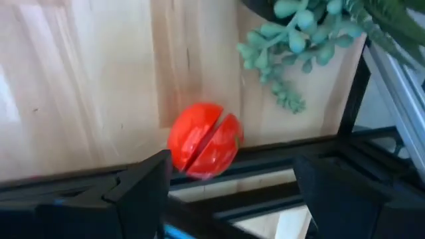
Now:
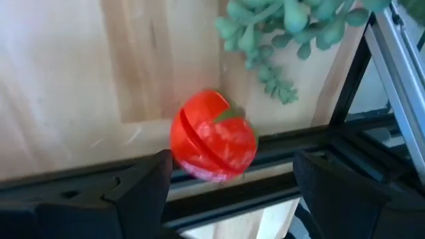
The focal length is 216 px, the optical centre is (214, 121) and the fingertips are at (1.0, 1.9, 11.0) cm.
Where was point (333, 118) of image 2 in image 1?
[340, 129]
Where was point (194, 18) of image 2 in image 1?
[220, 44]
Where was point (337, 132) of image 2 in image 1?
[344, 140]
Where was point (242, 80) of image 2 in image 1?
[258, 93]
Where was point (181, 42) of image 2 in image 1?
[210, 62]
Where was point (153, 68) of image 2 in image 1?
[187, 82]
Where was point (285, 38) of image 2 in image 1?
[292, 58]
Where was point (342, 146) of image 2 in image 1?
[350, 152]
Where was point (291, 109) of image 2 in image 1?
[301, 119]
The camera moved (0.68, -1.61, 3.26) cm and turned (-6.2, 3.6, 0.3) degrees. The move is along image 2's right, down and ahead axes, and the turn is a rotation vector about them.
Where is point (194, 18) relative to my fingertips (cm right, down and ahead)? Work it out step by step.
In image 1: (220, 44)
Lens distortion: small
Without the rotation = (220, 44) rotated by (6.2, -3.6, -0.3) degrees = (206, 16)
Disparity in x = 206 - 194 = 12 px
Pixels from centre = 206 - 214 = -8 px
Depth = (focal length · move right - pixels from centre · move ahead) / disparity = (216 · 0.68 - (-8) · 3.26) / 12 = (146.88 - (-26.08)) / 12 = 172.96 / 12 = 14.4 cm
Right of the camera = (x - centre x) · depth / focal length = (194 - 214) · 14.4 / 216 = -1.3 cm
Down from the camera = (y - centre y) · depth / focal length = (18 - 121) · 14.4 / 216 = -6.9 cm
From the fingertips = (right, down, depth) - fingertips = (-1.3, -6.9, 14.4) - (1.0, 1.9, 11.0) = (-2.3, -8.8, 3.4) cm
Is that point where the fingertips would close? no
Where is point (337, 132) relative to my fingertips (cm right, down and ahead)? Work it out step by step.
In image 1: (344, 140)
Lens distortion: small
Without the rotation = (344, 140) rotated by (6.2, -3.6, -0.3) degrees = (326, 116)
Disparity in y = 116 - 132 = -16 px
Pixels from centre = 116 - 121 = -5 px
Depth = (focal length · move down - pixels from centre · move ahead) / disparity = (216 · (-1.61) - (-5) · 3.26) / (-16) = (-347.76 - (-16.3)) / (-16) = -331.46 / (-16) = 20.7 cm
Right of the camera = (x - centre x) · depth / focal length = (337 - 214) · 20.7 / 216 = 11.8 cm
Down from the camera = (y - centre y) · depth / focal length = (132 - 121) · 20.7 / 216 = 1.1 cm
From the fingertips = (right, down, depth) - fingertips = (11.8, 1.1, 20.7) - (1.0, 1.9, 11.0) = (10.8, -0.8, 9.7) cm
Is that point where the fingertips would close? no
